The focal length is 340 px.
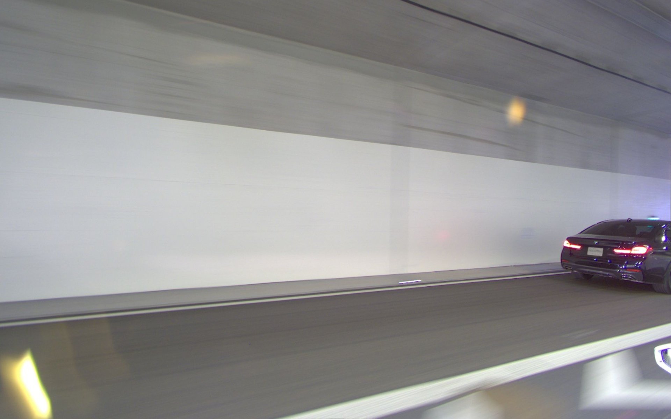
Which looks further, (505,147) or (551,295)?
(505,147)

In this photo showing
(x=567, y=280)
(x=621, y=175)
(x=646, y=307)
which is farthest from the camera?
(x=621, y=175)

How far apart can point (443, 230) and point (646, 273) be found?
4034 millimetres

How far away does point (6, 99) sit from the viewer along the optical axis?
5245 millimetres

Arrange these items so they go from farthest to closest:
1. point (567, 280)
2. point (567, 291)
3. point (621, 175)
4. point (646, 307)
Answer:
point (621, 175)
point (567, 280)
point (567, 291)
point (646, 307)

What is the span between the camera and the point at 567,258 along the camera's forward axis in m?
7.25

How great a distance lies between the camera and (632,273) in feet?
21.3

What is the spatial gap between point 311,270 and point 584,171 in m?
10.5

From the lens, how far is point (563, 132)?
11.4 metres

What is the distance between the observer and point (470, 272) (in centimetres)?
877

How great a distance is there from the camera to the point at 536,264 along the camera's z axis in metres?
10.3

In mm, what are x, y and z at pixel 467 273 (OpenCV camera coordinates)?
(3248, 1487, 8641)

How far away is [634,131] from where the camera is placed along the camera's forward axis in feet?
44.1

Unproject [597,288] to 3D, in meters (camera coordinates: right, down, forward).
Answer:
(5.35, 1.51, 7.12)

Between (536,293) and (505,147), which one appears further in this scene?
(505,147)

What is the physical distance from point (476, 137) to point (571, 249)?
3.78 meters

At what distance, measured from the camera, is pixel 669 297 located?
6.07 meters

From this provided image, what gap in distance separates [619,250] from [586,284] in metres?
1.41

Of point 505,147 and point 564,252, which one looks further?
point 505,147

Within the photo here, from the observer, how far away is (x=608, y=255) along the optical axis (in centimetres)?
663

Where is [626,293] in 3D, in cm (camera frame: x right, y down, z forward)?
(574, 156, 686)

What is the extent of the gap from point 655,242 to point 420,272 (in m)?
4.72

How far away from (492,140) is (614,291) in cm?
471
